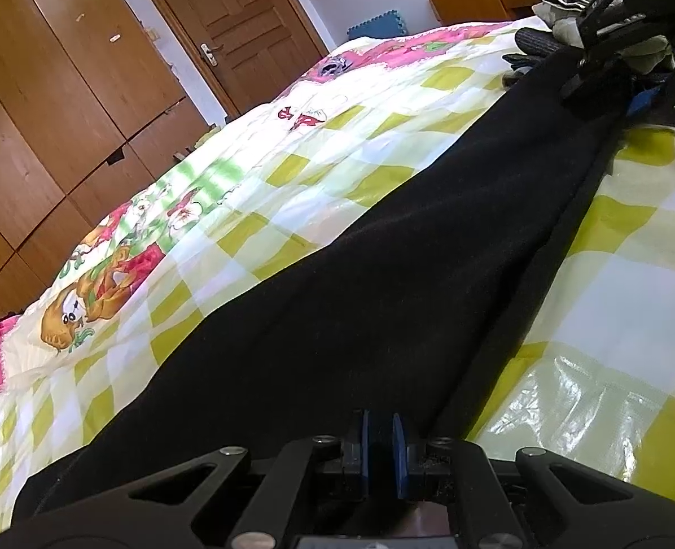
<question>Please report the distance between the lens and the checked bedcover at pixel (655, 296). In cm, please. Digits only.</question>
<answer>13.5</answer>
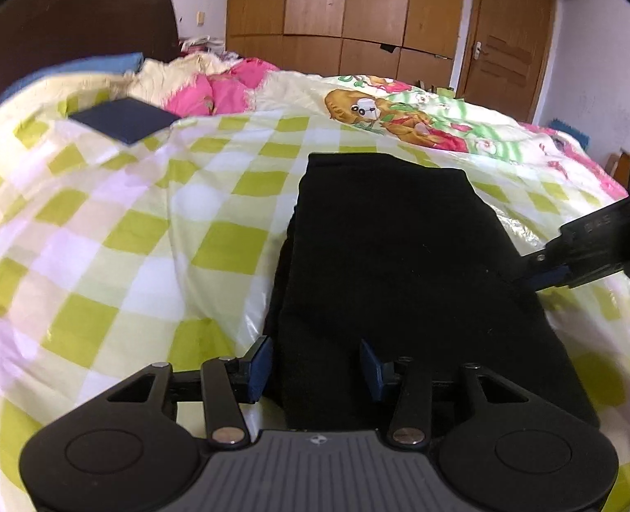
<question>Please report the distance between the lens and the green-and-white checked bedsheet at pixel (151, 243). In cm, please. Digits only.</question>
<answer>24.9</answer>
